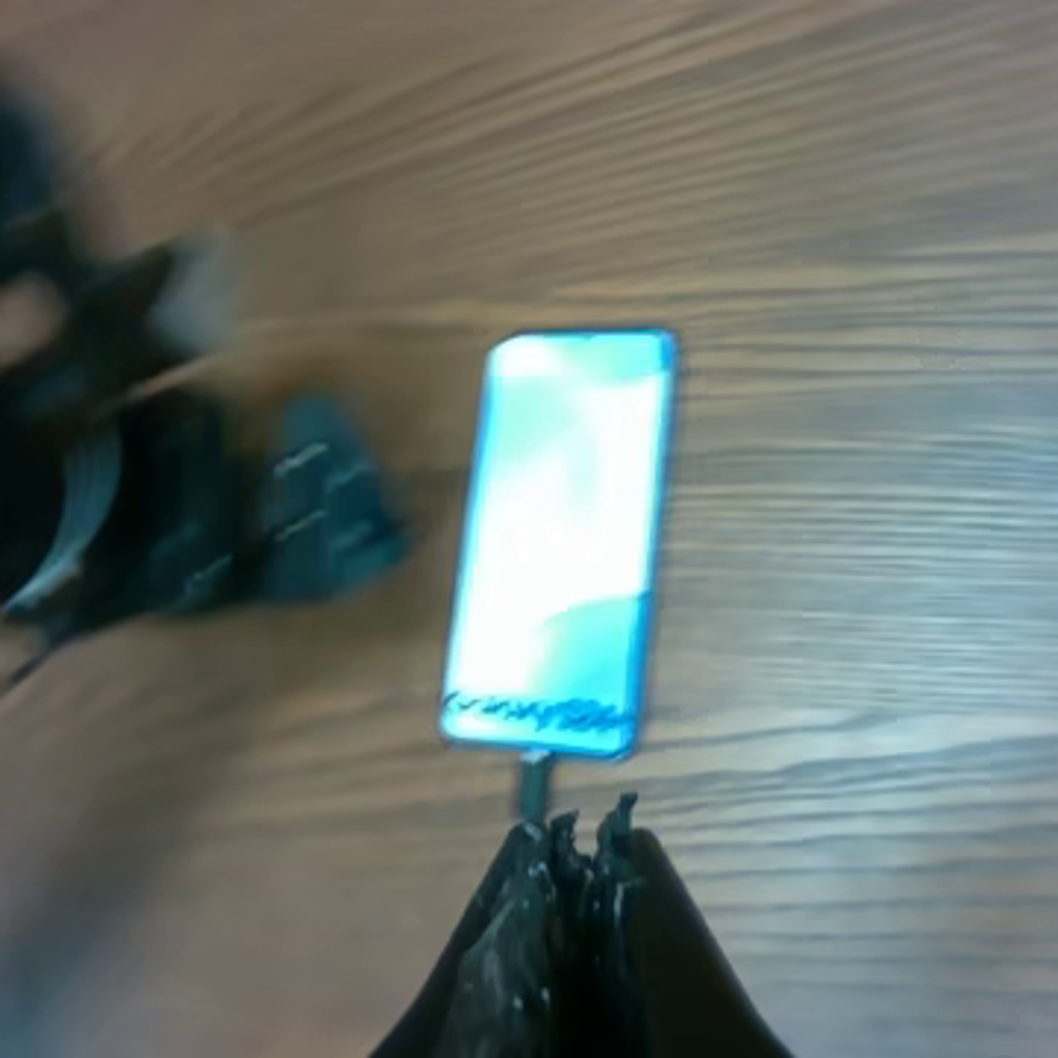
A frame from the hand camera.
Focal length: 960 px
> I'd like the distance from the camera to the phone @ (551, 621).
The depth of the phone @ (551, 621) is 0.350 metres.
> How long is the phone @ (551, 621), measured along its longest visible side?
The length of the phone @ (551, 621) is about 0.156 metres.
